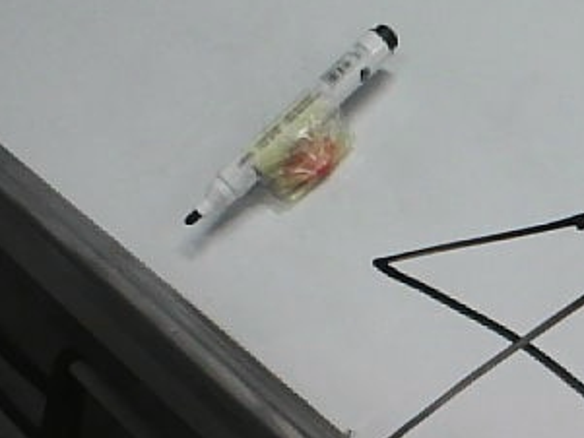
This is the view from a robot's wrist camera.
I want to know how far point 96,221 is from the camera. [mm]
482
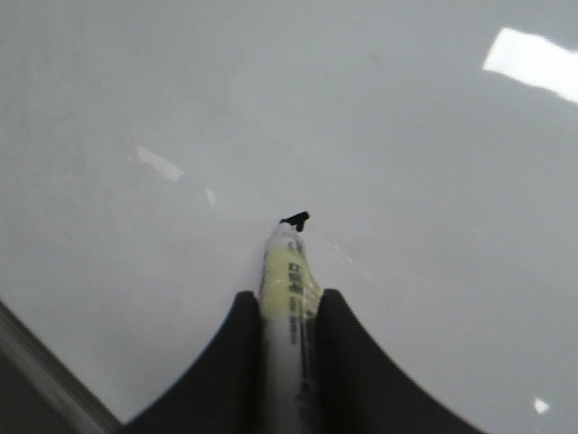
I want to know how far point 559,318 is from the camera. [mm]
159
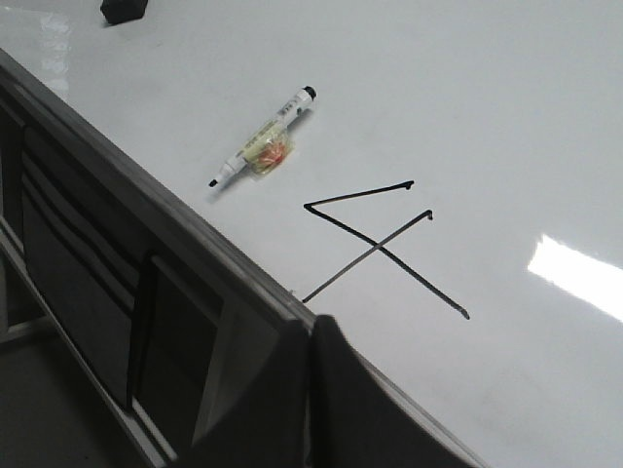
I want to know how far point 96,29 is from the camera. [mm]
640
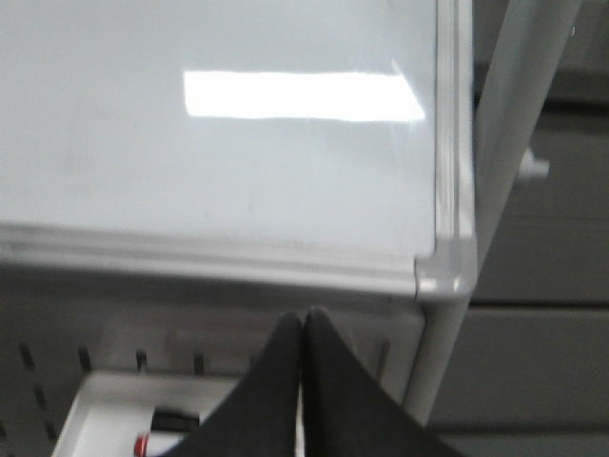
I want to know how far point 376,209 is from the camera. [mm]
242
